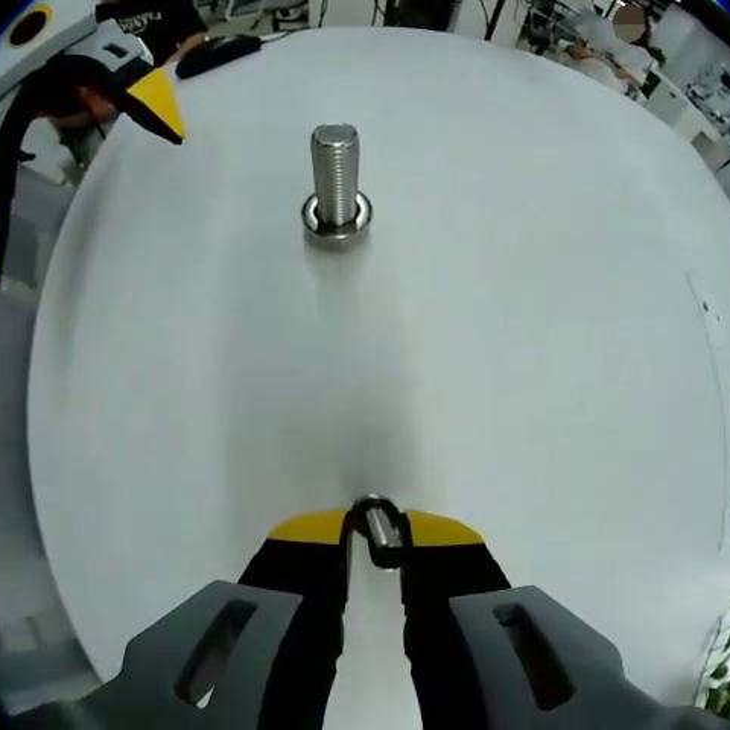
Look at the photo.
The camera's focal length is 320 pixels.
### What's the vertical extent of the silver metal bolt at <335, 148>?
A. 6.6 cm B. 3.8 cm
A

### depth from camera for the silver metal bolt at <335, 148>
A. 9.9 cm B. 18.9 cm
A

